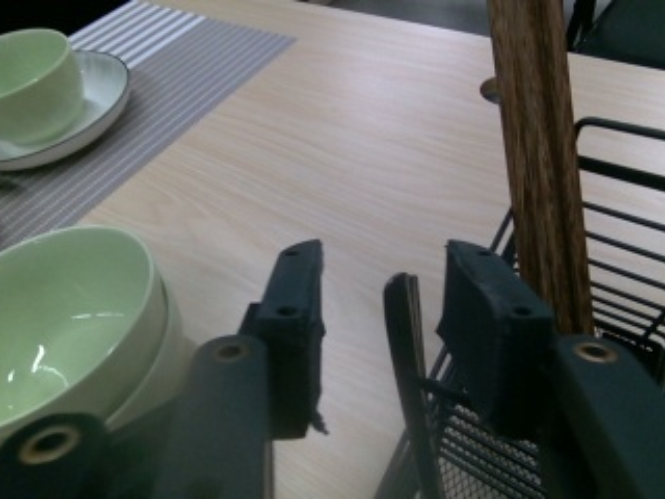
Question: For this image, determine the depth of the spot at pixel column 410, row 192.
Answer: 0.350 metres.

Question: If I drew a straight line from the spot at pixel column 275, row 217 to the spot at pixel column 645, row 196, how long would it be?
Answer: 0.272 metres.

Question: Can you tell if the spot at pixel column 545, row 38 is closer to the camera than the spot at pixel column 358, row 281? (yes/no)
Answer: Yes.

